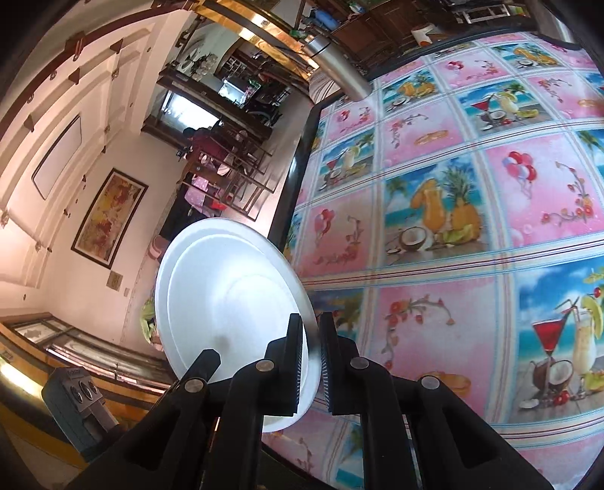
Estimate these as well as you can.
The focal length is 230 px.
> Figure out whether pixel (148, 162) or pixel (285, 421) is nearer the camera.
Pixel (285, 421).
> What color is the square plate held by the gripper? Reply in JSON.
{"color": "white", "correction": "the plate is round, not square"}
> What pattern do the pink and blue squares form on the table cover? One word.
Checkered
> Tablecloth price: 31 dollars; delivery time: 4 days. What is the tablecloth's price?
The tablecloth costs 31 dollars.
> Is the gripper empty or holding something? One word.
Holding
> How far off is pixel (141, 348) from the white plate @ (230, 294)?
About 4.55 metres.
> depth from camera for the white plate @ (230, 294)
About 0.20 metres.
